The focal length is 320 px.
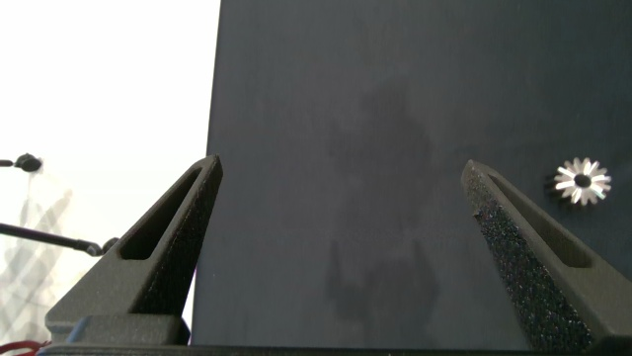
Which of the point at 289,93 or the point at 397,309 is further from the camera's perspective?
the point at 289,93

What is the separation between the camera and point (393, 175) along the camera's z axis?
1.365ft

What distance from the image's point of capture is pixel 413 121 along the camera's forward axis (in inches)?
16.74

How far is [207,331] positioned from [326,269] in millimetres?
184

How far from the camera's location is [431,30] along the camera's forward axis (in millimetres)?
446

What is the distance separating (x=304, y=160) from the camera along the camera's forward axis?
0.449 m

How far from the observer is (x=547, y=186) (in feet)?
1.212

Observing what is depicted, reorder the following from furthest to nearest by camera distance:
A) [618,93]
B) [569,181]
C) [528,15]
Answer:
[528,15] > [618,93] > [569,181]

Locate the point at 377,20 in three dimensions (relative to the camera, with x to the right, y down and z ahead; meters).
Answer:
(0.091, -0.231, 0.469)

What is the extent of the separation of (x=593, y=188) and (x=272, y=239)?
37.3 centimetres

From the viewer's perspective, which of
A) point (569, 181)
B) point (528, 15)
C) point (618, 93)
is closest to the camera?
point (569, 181)

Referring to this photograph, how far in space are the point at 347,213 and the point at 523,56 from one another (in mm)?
304

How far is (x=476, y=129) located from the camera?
15.87 inches

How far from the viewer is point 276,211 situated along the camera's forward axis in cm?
44.3

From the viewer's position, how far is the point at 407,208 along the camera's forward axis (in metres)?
0.404

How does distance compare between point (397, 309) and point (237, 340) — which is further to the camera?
point (237, 340)

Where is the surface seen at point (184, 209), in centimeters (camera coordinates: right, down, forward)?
(-3.7, 0.9, 9.0)

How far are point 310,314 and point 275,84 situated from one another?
329 mm

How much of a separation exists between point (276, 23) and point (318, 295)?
413 mm

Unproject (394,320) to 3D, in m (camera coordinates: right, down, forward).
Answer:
(0.094, 0.171, 0.381)

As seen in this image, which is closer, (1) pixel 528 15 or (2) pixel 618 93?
(2) pixel 618 93

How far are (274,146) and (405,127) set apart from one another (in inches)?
7.27

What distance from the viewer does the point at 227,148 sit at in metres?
0.481
